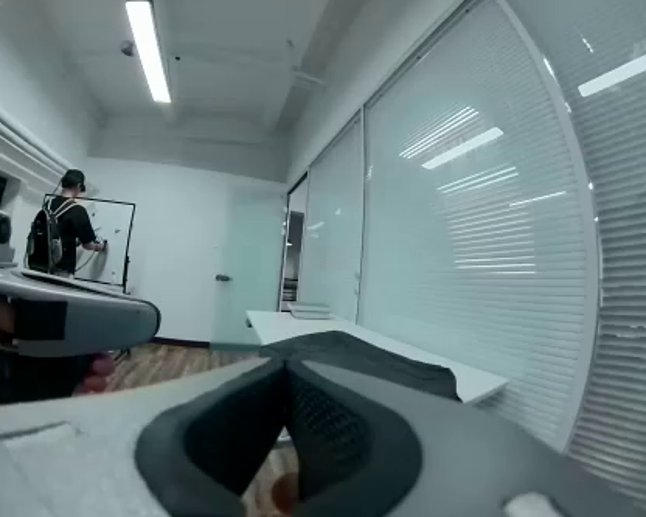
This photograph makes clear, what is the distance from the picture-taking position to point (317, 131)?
2414 millimetres

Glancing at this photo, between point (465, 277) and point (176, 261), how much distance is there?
317.0cm

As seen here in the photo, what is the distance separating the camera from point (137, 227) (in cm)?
259.2

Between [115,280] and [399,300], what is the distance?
264.3 centimetres

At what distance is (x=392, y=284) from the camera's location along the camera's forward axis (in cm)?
118.2

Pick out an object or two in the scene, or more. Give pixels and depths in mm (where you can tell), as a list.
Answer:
- person (65, 233)
- backpack (387, 360): 594 mm

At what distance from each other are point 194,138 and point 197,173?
588 millimetres

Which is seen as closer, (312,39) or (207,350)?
(312,39)

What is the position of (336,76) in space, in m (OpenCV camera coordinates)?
(0.186, -1.853, 2.035)

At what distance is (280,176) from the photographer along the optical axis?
3.413 meters

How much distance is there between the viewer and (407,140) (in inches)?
44.96

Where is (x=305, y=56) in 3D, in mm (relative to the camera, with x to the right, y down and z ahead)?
(-134, -2274, 2125)

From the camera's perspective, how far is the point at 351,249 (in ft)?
5.121

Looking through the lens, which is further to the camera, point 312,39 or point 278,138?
point 278,138

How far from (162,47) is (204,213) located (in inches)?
82.66

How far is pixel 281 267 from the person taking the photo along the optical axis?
3.299 meters

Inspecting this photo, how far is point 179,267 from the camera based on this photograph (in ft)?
9.171

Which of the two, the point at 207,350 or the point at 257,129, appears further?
the point at 257,129
